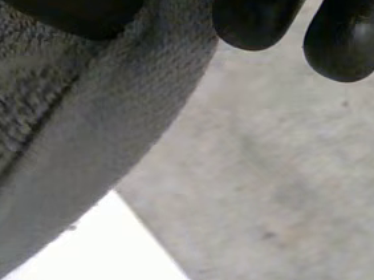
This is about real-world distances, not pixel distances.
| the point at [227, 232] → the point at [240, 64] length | 18.5 cm |
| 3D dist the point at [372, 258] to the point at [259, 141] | 17.2 cm |
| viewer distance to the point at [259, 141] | 60.1 cm |
